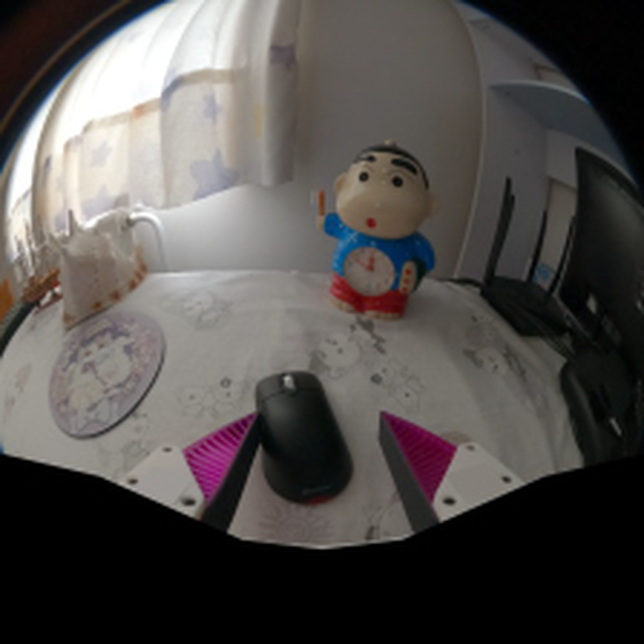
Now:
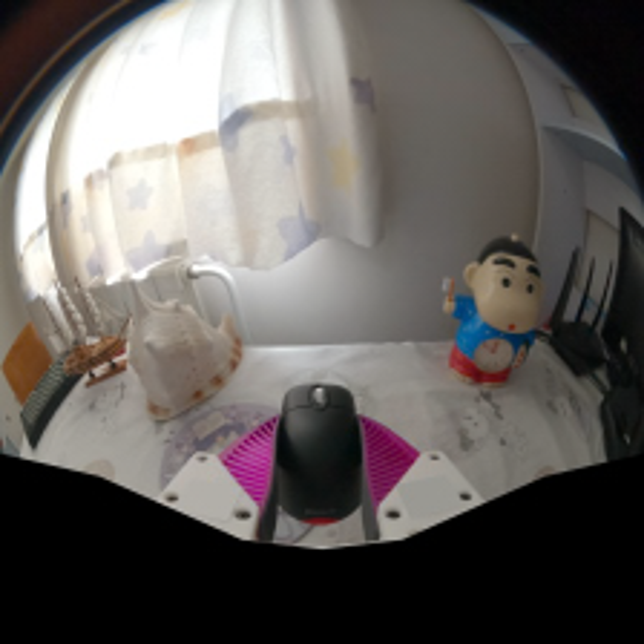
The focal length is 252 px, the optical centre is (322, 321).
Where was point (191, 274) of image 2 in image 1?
[129, 222]
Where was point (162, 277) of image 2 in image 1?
[105, 223]
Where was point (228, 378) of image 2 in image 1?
[125, 295]
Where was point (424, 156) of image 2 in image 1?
[345, 109]
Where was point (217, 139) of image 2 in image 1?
[159, 103]
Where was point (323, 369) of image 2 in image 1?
[199, 288]
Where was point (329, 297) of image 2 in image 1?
[247, 244]
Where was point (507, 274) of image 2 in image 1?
[365, 168]
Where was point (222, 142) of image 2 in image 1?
[161, 105]
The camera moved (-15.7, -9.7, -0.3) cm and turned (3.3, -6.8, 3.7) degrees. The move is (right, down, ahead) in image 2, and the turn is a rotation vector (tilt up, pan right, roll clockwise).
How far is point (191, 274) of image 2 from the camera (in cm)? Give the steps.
In image 1: (129, 222)
Lens distortion: too large to triangulate
Estimated depth ≈ 58.0 cm
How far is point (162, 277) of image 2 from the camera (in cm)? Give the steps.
In image 1: (105, 223)
Lens distortion: too large to triangulate
Estimated depth ≈ 55.4 cm
